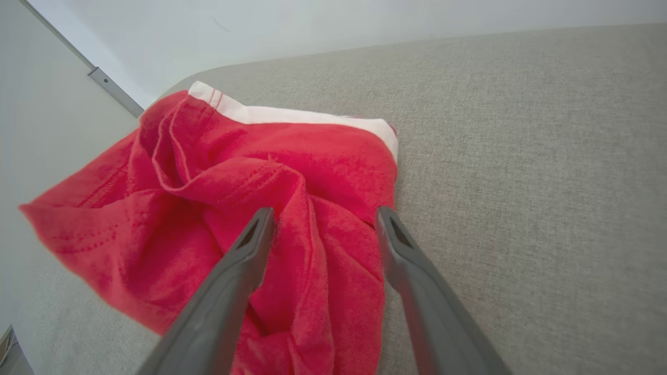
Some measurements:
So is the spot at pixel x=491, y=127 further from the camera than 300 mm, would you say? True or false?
False.
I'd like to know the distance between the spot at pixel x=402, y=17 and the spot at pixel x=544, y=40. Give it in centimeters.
My estimate is 22.2 cm.
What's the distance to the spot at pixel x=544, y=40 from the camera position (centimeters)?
Depth: 19.4 cm.
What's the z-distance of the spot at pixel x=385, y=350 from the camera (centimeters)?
Its depth is about 10.6 cm.
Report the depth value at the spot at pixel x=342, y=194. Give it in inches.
Maybe 4.9 in.
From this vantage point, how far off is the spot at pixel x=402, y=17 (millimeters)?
It's about 363 mm away.
